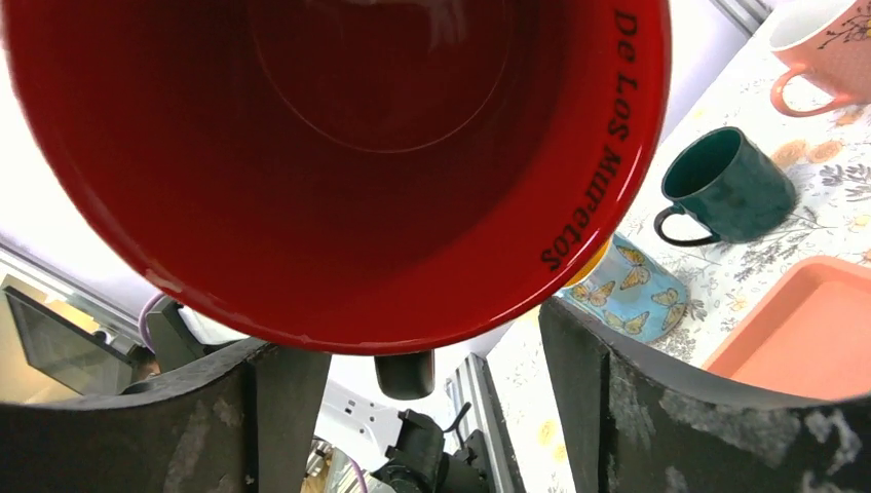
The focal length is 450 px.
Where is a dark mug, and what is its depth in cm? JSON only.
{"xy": [727, 187], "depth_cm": 40.5}
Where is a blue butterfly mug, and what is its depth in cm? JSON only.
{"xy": [630, 293], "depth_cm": 44.1}
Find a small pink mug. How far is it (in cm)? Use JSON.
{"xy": [821, 36], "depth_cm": 37.5}
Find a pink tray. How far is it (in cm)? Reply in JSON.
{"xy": [793, 351], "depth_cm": 32.6}
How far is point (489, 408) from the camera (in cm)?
68.0
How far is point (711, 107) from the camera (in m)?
0.64
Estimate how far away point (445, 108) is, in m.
0.14
